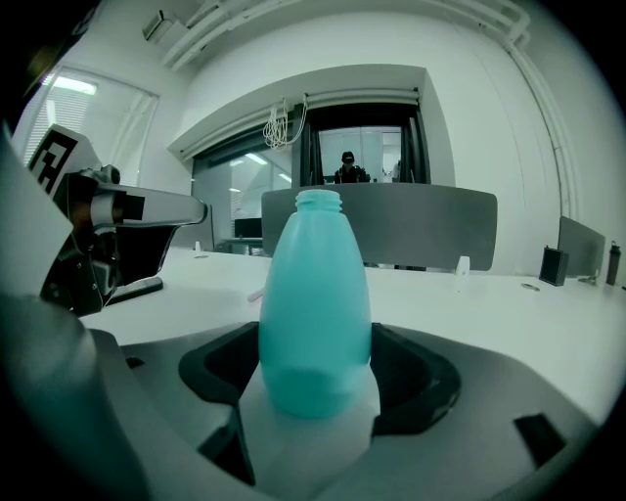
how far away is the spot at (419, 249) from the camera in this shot About 366 millimeters from the camera.
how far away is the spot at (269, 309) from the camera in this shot About 73 millimeters from the camera.
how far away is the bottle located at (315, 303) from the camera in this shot About 66 millimeters from the camera.
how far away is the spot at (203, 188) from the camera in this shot About 1391 millimeters from the camera.
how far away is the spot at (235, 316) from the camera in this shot About 188 millimeters from the camera.
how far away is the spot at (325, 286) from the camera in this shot About 67 millimeters from the camera.
